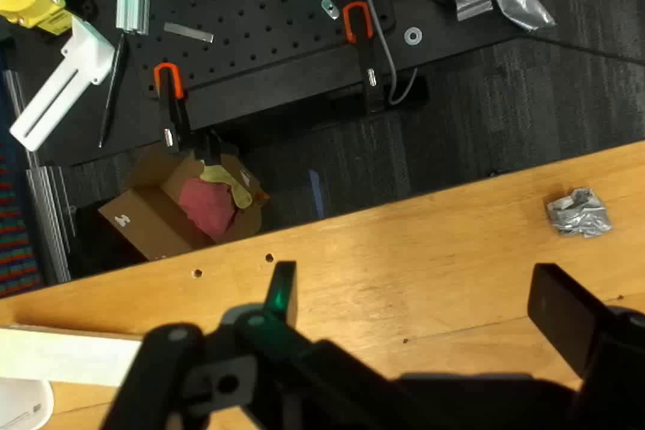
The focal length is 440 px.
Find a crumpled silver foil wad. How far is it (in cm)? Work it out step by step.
Location: (579, 211)
Edge pixels: (568, 195), (590, 237)
Apparent size = √((590 − 568)² + (237 − 195)²) = 47 px
Physical size ≈ 4.6 cm
Distance = focal length × physical size / apparent size = 440 × 4.6 / 47 = 43.1 cm
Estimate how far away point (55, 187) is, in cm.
122.3
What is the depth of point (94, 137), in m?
0.529
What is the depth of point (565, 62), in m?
1.163
